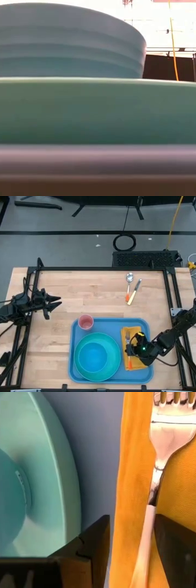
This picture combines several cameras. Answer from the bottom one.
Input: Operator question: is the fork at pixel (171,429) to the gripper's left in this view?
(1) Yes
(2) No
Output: (2)
